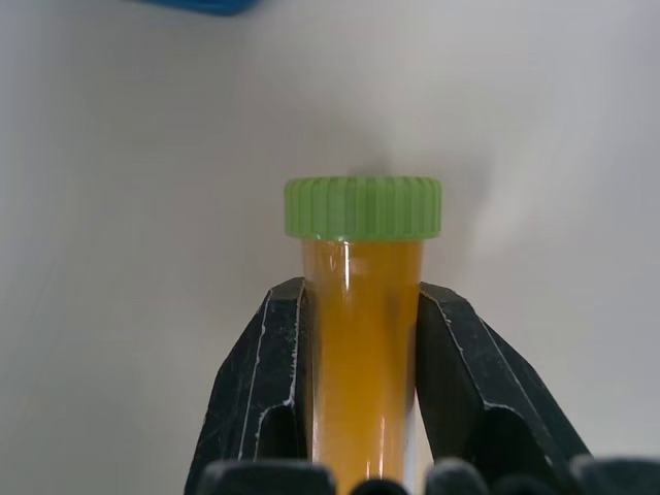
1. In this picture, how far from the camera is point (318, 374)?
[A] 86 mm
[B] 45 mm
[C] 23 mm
[A] 86 mm
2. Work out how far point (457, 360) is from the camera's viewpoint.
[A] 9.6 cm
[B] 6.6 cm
[B] 6.6 cm
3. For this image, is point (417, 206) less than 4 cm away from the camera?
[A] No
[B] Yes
[A] No
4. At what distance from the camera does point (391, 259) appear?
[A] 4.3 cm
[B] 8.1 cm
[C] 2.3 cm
[B] 8.1 cm
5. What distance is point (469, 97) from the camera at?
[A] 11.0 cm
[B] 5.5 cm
[A] 11.0 cm
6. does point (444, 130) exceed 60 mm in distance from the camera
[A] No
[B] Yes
[B] Yes
